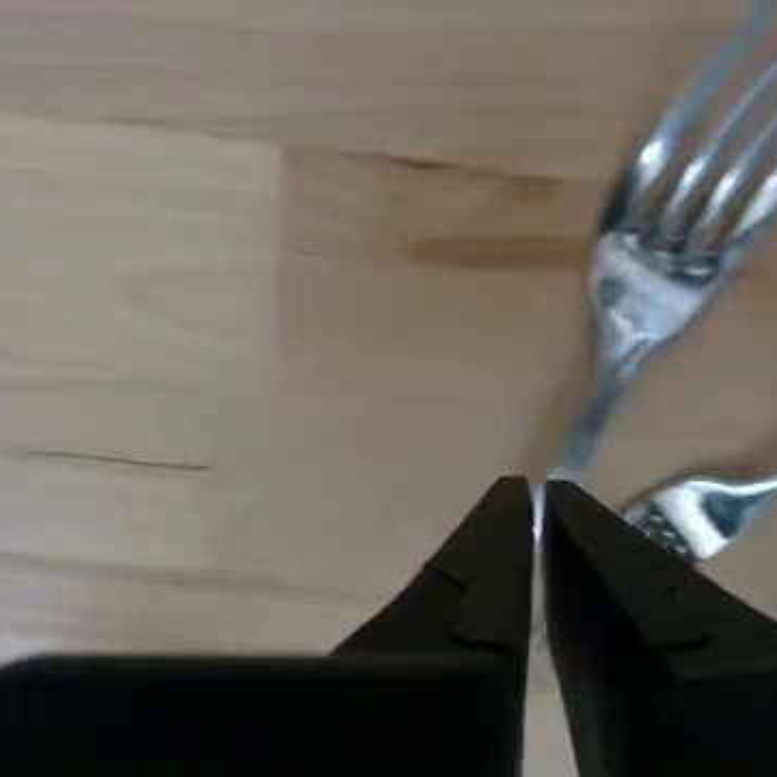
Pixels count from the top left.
How should the TCP move, along its own three axes, to reach the fork at (704, 225)? Answer in a sentence.
=> The move is 33 millimetres right, 38 millimetres up and 40 millimetres forward.
